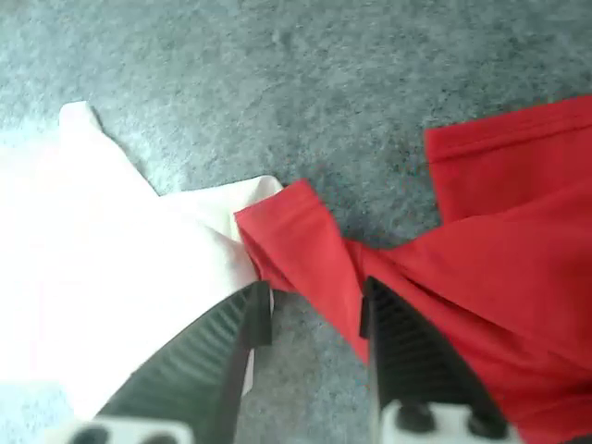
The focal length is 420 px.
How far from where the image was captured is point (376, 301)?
0.389 feet

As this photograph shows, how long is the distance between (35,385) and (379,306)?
29.3cm

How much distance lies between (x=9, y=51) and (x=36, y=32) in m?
0.031

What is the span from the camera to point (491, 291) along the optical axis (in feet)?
0.604

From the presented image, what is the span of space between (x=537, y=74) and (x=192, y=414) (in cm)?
23.1

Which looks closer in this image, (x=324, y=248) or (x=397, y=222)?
(x=324, y=248)

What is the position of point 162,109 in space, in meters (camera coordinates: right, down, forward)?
(-0.091, -0.078, 0.289)

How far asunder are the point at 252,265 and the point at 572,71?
193mm

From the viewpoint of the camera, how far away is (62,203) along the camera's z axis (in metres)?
0.308

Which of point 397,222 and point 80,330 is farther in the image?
point 80,330

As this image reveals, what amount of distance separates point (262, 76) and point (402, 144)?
10.1 cm

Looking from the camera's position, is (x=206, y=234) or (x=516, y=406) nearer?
(x=516, y=406)

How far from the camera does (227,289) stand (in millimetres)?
208

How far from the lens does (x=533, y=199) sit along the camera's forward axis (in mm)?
206

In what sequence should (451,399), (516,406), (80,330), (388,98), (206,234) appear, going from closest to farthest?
(451,399)
(516,406)
(206,234)
(388,98)
(80,330)

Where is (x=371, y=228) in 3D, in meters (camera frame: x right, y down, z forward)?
(0.044, 0.003, 0.237)

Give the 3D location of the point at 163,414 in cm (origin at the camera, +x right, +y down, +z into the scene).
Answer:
(-2.5, 3.6, 7.9)

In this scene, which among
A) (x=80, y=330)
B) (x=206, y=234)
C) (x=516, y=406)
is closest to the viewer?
(x=516, y=406)

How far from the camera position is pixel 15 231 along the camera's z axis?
12.60 inches

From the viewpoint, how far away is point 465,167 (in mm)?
211

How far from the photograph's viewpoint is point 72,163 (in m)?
0.308

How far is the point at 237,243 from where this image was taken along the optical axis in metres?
0.226

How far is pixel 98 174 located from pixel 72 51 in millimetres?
104
